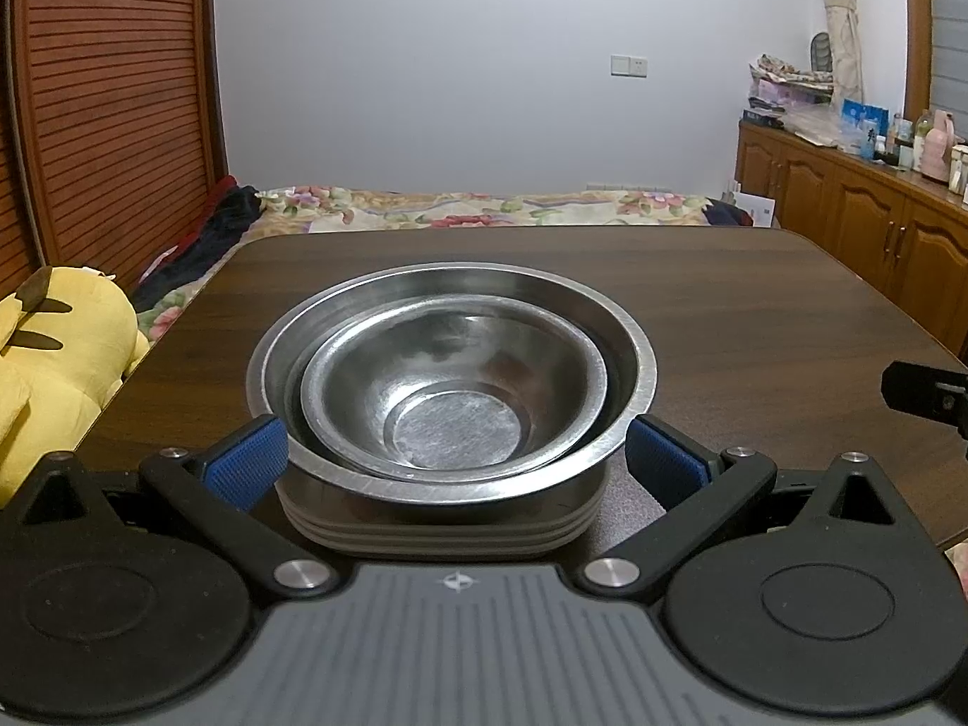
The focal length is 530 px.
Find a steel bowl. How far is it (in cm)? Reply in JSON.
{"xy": [457, 386], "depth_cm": 26.0}
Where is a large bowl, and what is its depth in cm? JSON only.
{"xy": [281, 358], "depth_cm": 22.2}
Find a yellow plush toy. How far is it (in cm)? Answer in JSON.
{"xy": [22, 389], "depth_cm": 44.4}
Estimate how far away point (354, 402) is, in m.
0.233
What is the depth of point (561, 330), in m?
0.242
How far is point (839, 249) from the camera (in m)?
1.437
